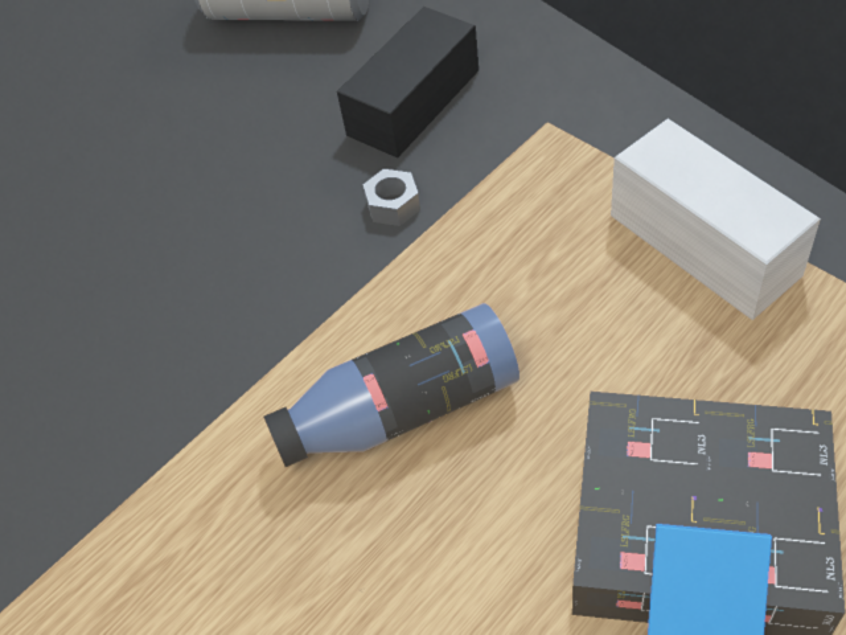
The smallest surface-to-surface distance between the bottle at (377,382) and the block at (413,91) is 16 cm.
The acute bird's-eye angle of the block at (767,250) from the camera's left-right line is 50°.
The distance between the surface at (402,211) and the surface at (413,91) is 9 cm.
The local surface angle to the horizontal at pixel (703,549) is 38°.
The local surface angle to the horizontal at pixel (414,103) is 90°.
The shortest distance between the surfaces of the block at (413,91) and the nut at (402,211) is 3 cm.
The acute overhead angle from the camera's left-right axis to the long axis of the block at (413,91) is 55°.
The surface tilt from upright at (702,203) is 90°.
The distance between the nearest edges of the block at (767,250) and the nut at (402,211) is 12 cm.
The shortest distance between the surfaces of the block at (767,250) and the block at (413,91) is 15 cm.
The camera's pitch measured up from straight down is 37°.
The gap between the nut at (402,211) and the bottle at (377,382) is 11 cm.
